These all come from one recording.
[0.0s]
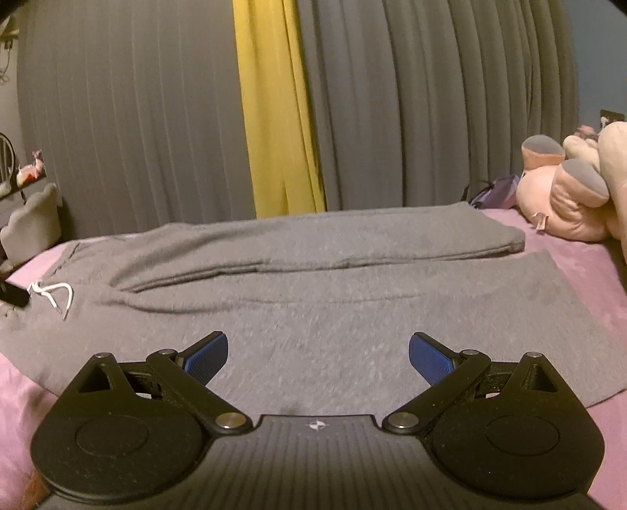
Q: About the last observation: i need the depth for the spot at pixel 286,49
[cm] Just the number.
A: 95.0
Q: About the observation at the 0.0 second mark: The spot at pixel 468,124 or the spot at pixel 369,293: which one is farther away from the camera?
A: spot at pixel 468,124
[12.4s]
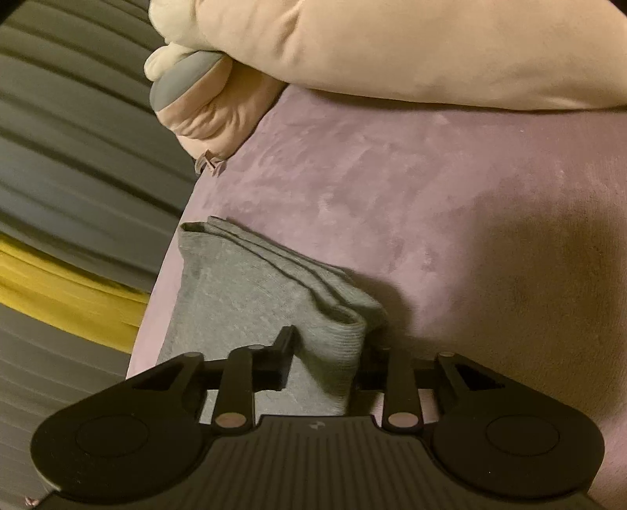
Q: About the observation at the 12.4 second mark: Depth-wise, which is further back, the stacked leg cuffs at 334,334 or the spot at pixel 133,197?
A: spot at pixel 133,197
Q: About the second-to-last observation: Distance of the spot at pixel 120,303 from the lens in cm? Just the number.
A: 34.8
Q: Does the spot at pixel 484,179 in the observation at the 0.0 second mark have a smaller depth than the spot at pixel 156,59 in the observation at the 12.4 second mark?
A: No.
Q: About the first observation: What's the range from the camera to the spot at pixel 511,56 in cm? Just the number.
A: 90.1
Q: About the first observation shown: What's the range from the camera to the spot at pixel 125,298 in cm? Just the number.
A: 35.7
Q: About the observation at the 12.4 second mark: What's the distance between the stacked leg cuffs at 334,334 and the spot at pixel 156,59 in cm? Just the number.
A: 45.5
